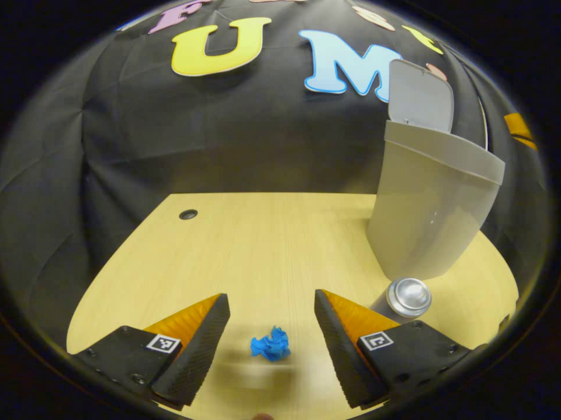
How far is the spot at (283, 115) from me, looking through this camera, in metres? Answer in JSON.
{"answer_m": 0.481}
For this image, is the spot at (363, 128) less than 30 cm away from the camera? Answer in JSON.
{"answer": false}
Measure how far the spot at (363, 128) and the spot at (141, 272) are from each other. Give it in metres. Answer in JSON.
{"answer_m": 0.748}
